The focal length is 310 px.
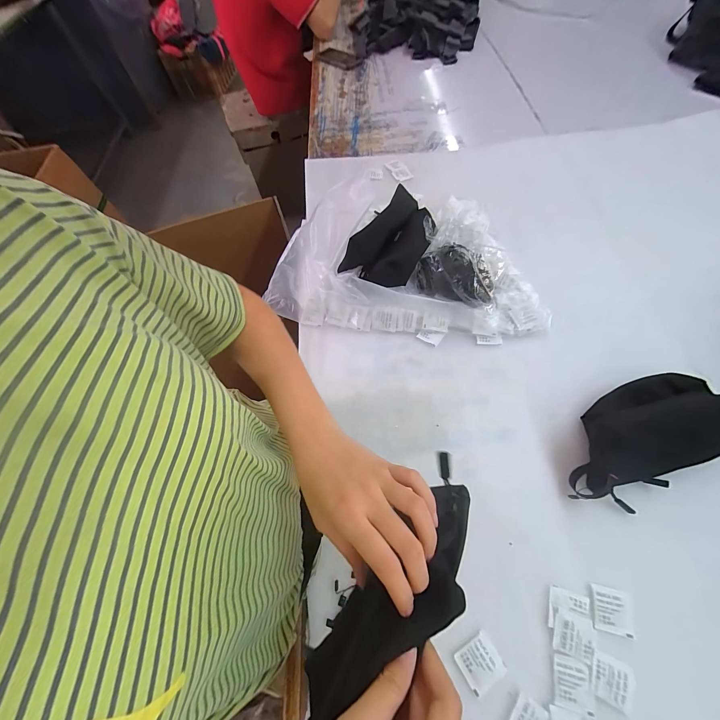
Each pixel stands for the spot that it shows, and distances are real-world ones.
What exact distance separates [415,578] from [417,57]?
1378 mm

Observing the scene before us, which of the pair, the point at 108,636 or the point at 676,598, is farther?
the point at 676,598

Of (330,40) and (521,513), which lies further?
(330,40)

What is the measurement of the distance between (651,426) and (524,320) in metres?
0.214

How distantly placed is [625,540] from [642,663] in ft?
0.367

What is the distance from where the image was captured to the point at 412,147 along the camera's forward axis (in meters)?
0.788

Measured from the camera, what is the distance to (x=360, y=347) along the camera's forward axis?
523 mm

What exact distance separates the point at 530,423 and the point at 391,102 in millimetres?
972

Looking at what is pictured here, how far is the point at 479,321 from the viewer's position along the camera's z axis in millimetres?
493

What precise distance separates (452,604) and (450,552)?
0.030 metres

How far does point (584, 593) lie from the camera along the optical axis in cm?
34.5

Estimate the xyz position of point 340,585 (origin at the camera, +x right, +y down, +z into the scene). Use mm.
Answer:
(-23, 266, 365)

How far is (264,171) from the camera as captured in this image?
5.250 feet

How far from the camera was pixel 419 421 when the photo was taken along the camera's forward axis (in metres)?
0.452

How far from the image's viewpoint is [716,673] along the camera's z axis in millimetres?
310

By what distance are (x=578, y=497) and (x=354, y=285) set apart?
1.363 ft

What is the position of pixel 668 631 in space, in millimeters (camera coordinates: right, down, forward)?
(327, 288, 328)

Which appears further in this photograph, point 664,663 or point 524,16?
point 524,16

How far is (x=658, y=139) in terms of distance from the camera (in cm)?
69.0

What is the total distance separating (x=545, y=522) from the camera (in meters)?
0.383

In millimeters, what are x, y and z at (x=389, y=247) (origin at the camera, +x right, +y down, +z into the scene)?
(50, -193, 532)

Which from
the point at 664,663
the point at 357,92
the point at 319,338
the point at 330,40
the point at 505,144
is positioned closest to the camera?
the point at 664,663

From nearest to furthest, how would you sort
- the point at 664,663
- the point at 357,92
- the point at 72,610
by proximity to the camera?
the point at 72,610
the point at 664,663
the point at 357,92
